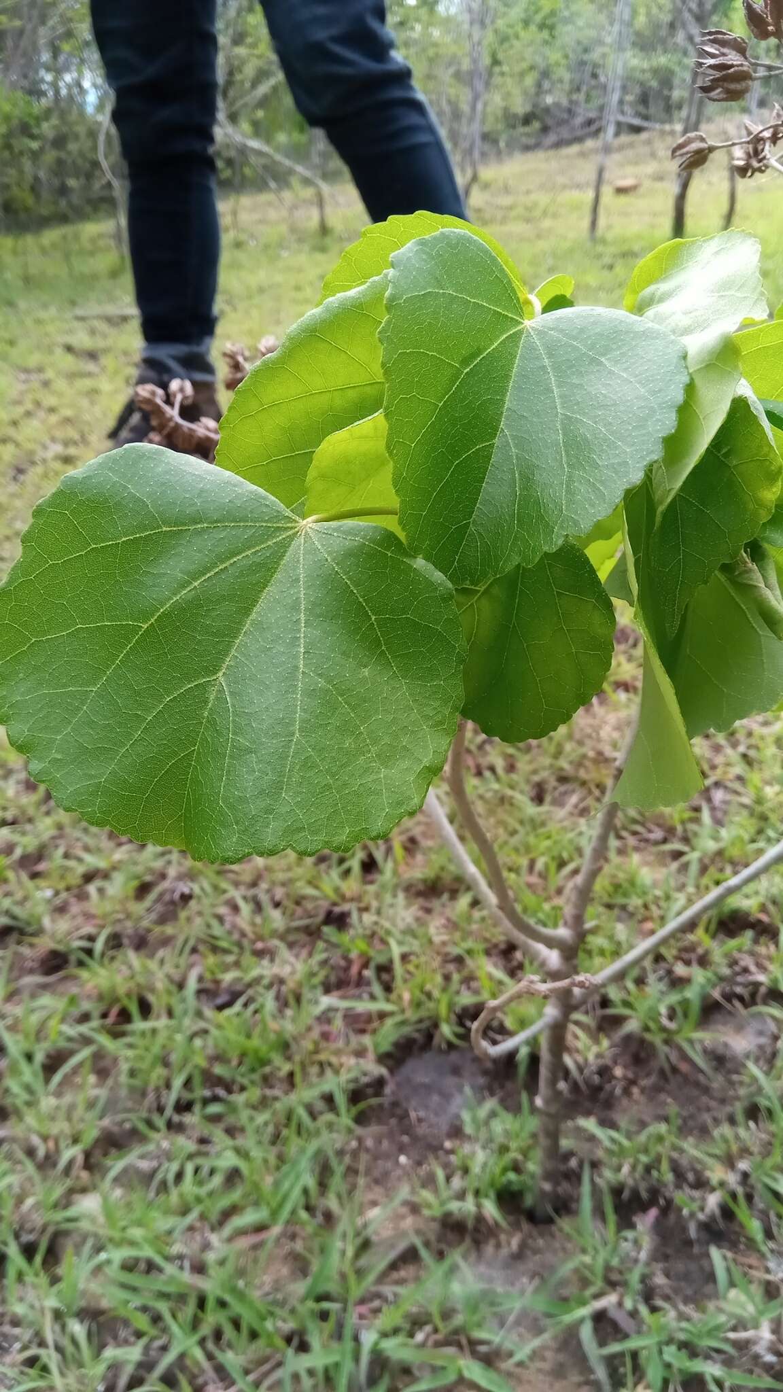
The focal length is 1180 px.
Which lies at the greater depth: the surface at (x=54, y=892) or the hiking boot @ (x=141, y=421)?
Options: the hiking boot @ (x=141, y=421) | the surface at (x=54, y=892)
the hiking boot @ (x=141, y=421)
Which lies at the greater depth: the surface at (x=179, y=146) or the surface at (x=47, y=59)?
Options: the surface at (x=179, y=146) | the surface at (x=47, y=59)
the surface at (x=47, y=59)
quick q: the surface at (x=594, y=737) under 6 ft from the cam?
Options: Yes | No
Yes
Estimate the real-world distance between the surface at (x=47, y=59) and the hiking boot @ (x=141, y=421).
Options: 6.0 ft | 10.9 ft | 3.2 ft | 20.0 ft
3.2 ft
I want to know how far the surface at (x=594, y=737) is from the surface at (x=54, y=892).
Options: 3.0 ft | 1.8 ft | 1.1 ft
1.8 ft
